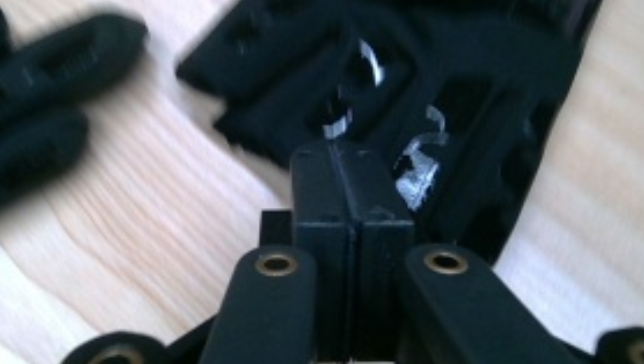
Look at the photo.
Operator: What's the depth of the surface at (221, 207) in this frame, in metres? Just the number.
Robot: 0.129
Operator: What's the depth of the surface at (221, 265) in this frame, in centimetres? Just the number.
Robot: 12.3
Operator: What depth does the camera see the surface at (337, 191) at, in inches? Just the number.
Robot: 3.3
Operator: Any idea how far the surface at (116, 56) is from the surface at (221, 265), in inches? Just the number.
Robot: 2.5
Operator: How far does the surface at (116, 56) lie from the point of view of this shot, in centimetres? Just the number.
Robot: 13.3
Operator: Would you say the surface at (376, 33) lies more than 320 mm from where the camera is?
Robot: Nope
